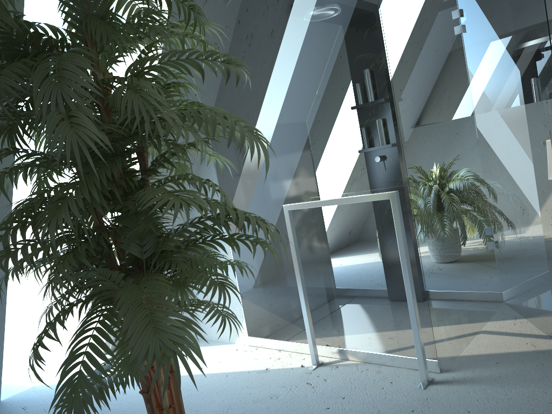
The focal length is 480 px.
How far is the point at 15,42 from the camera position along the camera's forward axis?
4.32ft

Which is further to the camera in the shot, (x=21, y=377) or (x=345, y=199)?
(x=21, y=377)

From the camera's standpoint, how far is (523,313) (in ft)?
8.59

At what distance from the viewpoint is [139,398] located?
8.22 ft

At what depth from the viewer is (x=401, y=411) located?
192 centimetres

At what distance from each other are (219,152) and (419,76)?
53.1 inches

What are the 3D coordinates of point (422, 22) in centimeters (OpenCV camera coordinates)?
(90, -114, 294)

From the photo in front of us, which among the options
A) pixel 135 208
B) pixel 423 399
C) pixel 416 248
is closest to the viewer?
pixel 135 208

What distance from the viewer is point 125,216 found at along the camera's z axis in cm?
139

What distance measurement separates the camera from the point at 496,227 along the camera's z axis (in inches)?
111

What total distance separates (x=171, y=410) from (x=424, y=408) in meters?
1.03

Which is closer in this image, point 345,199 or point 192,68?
point 345,199

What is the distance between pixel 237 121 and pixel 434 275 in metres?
2.34

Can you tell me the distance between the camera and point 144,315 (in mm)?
1090

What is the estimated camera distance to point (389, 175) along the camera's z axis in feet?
7.11

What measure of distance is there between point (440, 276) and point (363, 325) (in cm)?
100

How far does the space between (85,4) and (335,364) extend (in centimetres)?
198

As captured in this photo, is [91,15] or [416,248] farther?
[416,248]

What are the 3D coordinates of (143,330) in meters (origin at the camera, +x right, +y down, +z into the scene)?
(-0.31, 0.29, 1.11)

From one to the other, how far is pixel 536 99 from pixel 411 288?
96 centimetres

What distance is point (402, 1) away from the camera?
3002 millimetres

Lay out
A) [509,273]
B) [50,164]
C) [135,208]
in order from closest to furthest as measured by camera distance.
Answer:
[50,164], [135,208], [509,273]

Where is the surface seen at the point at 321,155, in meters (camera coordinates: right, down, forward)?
(0.22, -0.26, 2.39)
